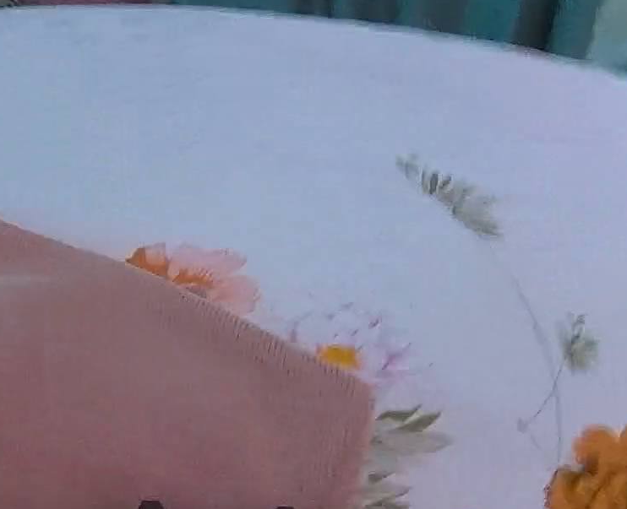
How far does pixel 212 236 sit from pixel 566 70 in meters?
0.264

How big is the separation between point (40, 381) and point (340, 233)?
0.395ft

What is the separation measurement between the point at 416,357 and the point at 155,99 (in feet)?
0.626

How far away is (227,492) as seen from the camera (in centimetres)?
12.5

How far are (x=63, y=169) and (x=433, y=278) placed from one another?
0.157 meters

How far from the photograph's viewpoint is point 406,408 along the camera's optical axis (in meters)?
0.168

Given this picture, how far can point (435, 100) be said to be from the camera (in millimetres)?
311

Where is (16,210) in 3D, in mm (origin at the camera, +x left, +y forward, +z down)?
(115, 231, -21)

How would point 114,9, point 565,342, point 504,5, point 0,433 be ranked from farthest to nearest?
point 504,5
point 114,9
point 565,342
point 0,433

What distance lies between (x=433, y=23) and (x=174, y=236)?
3.519 ft

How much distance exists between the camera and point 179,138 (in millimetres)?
271

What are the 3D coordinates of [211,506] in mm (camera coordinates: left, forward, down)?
(21, 122, 52)

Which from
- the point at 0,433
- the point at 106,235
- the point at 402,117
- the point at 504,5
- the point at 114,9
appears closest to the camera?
the point at 0,433

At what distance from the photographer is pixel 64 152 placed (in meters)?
0.262

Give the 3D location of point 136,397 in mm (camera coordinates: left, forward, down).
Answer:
(41, 139, 33)

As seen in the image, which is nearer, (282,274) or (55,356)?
(55,356)

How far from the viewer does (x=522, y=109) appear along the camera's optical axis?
31.5 centimetres

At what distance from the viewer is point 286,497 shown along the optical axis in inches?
4.97

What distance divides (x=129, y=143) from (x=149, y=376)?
6.04 inches

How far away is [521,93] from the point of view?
0.329 metres

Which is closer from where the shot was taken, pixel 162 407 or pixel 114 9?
pixel 162 407

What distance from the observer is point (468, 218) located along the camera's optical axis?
24.0 cm

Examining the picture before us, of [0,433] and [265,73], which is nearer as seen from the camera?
[0,433]
